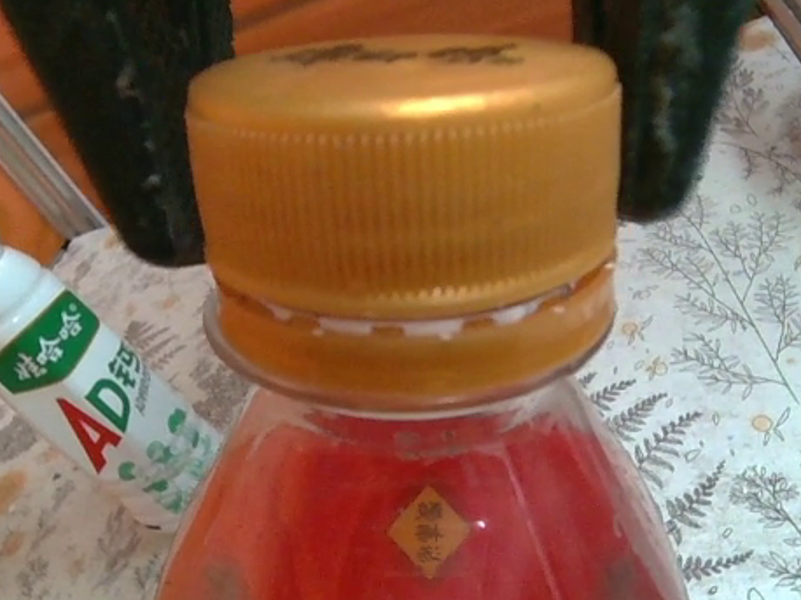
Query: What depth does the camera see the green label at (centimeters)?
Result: Approx. 29.8 centimetres
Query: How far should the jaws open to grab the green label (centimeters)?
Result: Approx. 2.7 centimetres
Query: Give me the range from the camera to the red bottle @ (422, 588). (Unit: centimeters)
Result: Approx. 5.1 centimetres
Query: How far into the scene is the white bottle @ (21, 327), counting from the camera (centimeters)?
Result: Approx. 29.2 centimetres
